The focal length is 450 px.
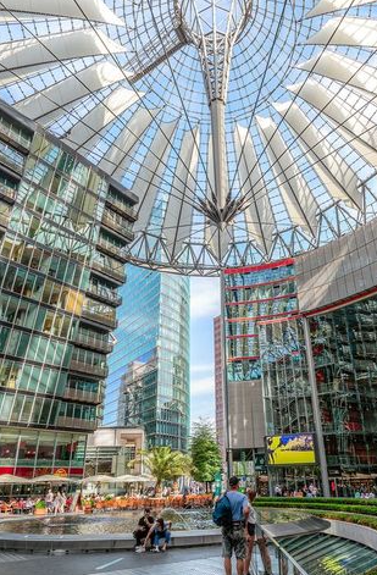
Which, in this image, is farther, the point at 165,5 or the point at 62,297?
the point at 62,297

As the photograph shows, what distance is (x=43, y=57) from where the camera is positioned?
28744 millimetres

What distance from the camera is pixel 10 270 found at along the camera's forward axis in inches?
1585

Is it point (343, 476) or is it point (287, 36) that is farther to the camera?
point (343, 476)

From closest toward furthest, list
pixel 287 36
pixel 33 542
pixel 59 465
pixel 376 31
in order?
pixel 33 542 → pixel 376 31 → pixel 287 36 → pixel 59 465

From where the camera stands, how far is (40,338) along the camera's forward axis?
137ft

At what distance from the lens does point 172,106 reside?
41.2m

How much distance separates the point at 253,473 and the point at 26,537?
36426 millimetres

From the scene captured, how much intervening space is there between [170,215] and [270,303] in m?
14.9

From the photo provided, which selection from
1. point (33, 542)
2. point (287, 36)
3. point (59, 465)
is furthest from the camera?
point (59, 465)

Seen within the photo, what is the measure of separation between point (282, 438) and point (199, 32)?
35648mm

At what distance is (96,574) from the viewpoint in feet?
31.2

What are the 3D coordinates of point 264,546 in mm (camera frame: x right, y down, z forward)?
(1313, 4457, 7756)

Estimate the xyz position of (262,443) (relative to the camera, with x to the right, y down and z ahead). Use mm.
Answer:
(7844, 16336, 46885)

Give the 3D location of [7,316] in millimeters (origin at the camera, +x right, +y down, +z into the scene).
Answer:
(-15637, 2503, 39482)

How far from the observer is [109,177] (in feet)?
164

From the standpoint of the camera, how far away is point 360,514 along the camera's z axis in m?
20.4

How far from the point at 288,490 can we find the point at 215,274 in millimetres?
23784

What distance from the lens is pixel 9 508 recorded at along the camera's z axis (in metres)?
31.3

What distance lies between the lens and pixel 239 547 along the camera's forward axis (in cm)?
734

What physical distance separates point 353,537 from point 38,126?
41.2m

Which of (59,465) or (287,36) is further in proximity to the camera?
(59,465)

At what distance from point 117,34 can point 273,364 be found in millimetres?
34676
